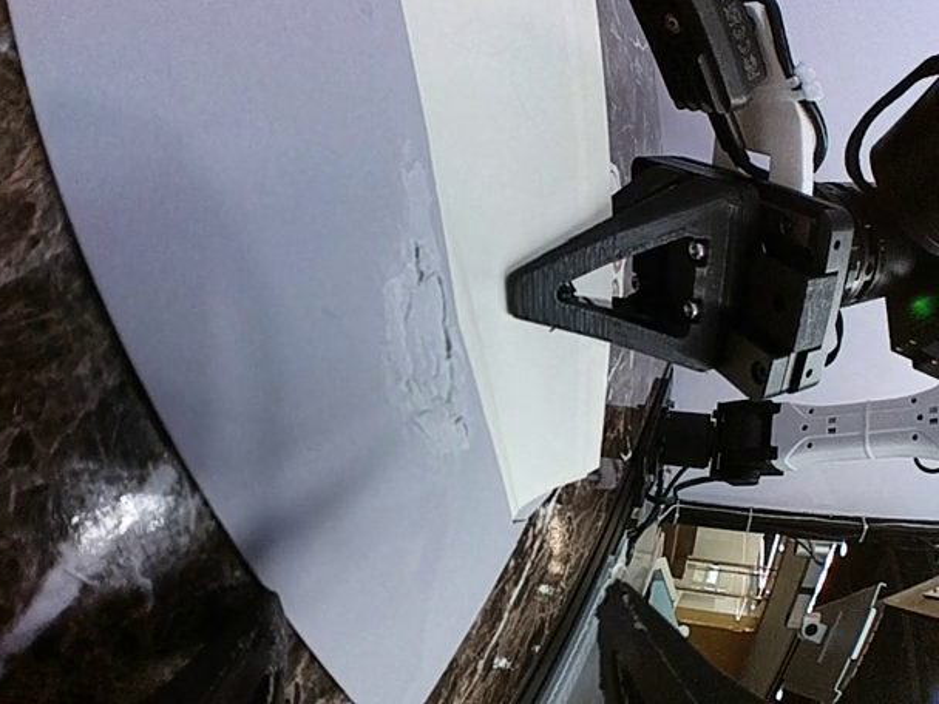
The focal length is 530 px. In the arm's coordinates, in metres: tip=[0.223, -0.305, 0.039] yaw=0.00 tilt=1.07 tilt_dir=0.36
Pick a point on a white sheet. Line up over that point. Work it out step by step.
White sheet: at (504, 48)
Where the gripper would land: (331, 576)
Gap right in the image ≈ 0.061 m
Gap up in the image ≈ 0.130 m
Image right, in the arm's axes = (cos(yaw), sin(yaw)) = (cos(0.00), sin(0.00)) = (1.000, 0.000)
Image up, in the arm's axes = (-sin(yaw), cos(yaw)) = (0.000, 1.000)
Move = gap right × image right + gap up × image up = 0.061 × (1.000, 0.000) + 0.130 × (0.000, 1.000) = (0.061, 0.130) m
Target = tip + move = (0.223, -0.305) + (0.061, 0.130) = (0.284, -0.175) m
Distance to move = √(0.061² + 0.130²) = 0.144 m
Already lined up (within 0.02 m)? 0.144 ≥ 0.02, so no
